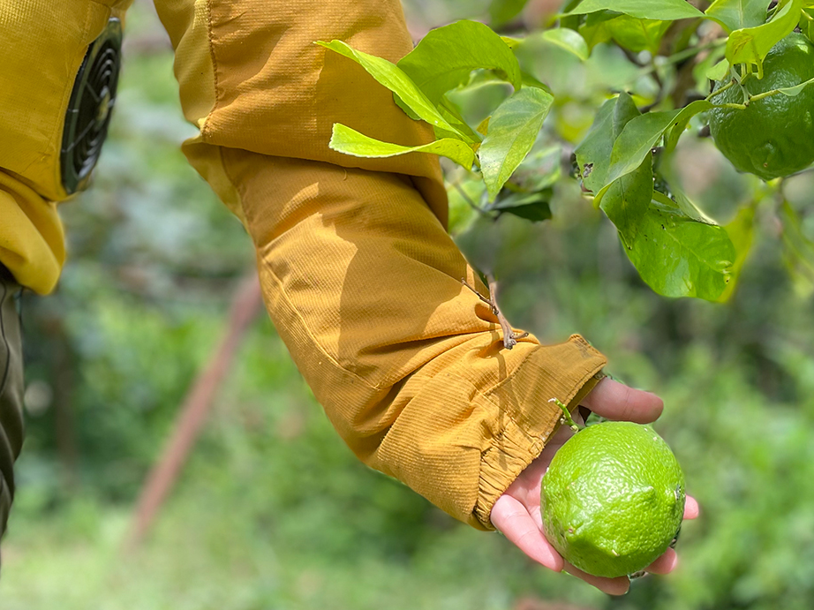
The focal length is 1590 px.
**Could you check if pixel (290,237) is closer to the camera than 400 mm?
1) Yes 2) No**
2

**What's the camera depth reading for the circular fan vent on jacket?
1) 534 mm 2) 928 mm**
2

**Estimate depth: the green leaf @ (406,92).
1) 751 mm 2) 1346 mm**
1

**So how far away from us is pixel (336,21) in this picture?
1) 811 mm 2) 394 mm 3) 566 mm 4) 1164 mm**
1

